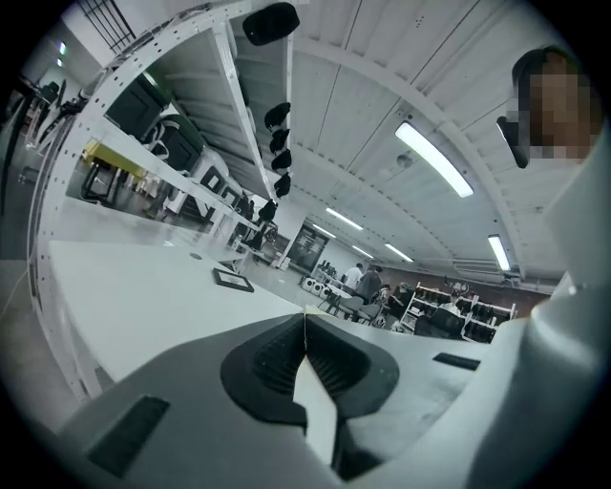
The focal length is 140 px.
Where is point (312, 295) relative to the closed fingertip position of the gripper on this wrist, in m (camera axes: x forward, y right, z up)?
(4.200, 0.265, -1.527)

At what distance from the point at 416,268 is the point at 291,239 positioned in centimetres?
446.8

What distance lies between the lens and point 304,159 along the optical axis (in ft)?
8.892

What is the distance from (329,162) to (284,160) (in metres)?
1.837

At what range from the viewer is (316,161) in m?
2.707

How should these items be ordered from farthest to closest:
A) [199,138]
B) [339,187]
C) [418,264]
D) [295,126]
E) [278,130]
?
1. [418,264]
2. [339,187]
3. [295,126]
4. [278,130]
5. [199,138]

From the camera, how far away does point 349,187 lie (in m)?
3.133

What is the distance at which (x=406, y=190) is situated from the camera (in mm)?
2257

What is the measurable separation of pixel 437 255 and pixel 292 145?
16.192 feet

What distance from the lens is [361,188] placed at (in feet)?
9.128

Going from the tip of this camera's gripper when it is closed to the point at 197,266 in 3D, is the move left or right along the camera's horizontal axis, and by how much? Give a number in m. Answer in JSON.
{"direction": "left", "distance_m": 0.407}

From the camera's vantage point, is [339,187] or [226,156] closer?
[226,156]

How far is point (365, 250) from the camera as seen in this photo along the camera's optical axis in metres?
4.644

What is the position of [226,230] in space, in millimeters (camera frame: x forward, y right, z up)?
(1982, -1142, 209)

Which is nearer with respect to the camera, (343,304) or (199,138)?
(199,138)

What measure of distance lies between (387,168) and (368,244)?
2956 millimetres

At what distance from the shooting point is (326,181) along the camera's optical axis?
11.256 ft

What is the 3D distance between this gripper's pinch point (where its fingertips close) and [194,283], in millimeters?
423

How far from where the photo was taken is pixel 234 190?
1122 mm

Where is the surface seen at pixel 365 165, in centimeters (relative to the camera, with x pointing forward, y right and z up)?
(229.6, 110.7, 143.0)

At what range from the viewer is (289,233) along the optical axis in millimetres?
4917

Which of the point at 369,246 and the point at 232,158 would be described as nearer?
the point at 232,158

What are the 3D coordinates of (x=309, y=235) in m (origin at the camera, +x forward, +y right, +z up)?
(4.892, 0.203, 0.318)

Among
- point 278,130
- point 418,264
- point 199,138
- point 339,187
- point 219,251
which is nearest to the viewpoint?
point 199,138

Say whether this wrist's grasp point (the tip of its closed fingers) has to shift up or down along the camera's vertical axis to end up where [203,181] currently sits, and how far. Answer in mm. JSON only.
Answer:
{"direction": "up", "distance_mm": 444}

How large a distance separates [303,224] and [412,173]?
366.7cm

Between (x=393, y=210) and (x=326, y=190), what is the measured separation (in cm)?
186.7
